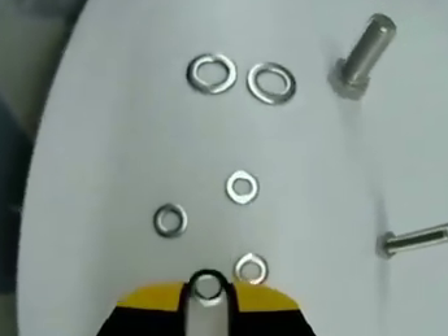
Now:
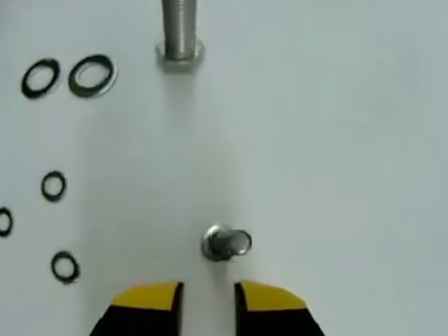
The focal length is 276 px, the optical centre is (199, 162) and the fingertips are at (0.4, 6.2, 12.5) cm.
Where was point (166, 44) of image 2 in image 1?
[344, 69]
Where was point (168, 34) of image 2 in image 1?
[350, 61]
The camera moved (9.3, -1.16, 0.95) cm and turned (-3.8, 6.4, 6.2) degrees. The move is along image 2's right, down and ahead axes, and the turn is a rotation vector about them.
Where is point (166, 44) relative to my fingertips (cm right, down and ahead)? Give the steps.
Same point in image 1: (344, 69)
Lens distortion: too large to triangulate
Depth ~ 15.9 cm
Right of the camera ~ -2.0 cm
Down from the camera ~ -7.3 cm
From the fingertips = (right, down, depth) - fingertips = (-2.0, -7.3, 15.9) - (0.4, 6.2, 12.5) = (-2.4, -13.5, 3.4) cm
Would closing now pinch that exact spot? no
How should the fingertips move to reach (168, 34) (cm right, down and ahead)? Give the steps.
Same point in image 1: (350, 61)
Lens distortion: too large to triangulate
Depth ~ 14.9 cm
Right of the camera ~ -1.8 cm
Down from the camera ~ -7.5 cm
From the fingertips = (right, down, depth) - fingertips = (-1.8, -7.5, 14.9) - (0.4, 6.2, 12.5) = (-2.2, -13.7, 2.4) cm
Would closing now pinch that exact spot? no
